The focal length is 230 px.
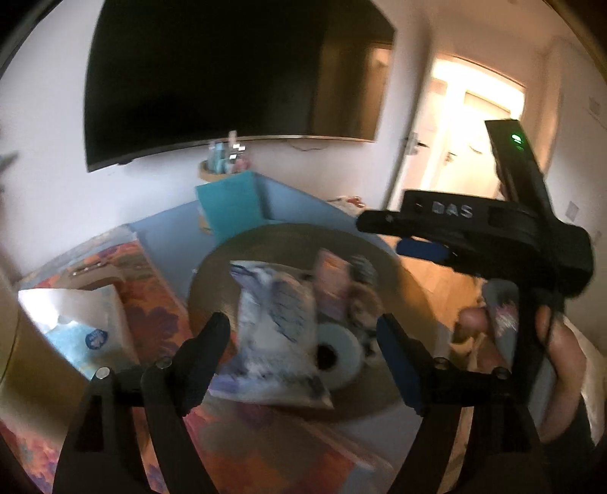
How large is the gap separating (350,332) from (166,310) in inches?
8.99

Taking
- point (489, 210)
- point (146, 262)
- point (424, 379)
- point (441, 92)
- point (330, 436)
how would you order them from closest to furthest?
point (424, 379)
point (489, 210)
point (330, 436)
point (146, 262)
point (441, 92)

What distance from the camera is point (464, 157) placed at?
2499mm

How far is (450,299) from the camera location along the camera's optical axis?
1.682 metres

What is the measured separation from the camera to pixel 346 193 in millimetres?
1200

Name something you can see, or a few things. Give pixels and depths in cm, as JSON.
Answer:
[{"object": "round grey-green tabletop", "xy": [213, 281], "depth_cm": 24.5}, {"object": "white-and-blue printed fabric pouch", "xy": [273, 334], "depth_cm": 16.8}]

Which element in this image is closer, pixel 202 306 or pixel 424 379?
pixel 424 379

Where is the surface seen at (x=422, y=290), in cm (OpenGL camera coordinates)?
(16.1, -4.8, -27.7)

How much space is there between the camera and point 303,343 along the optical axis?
17.3 centimetres

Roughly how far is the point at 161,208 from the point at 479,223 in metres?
0.536

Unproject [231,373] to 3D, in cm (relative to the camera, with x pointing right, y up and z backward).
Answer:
(-4.9, -8.5, -14.5)

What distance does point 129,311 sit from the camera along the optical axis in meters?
0.239

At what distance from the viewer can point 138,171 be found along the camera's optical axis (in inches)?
13.97

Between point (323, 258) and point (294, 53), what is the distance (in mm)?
448

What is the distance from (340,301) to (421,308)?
0.354 ft

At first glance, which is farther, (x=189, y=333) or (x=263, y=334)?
(x=189, y=333)

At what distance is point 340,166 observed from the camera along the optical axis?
997 mm

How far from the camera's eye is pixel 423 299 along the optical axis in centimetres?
26.7
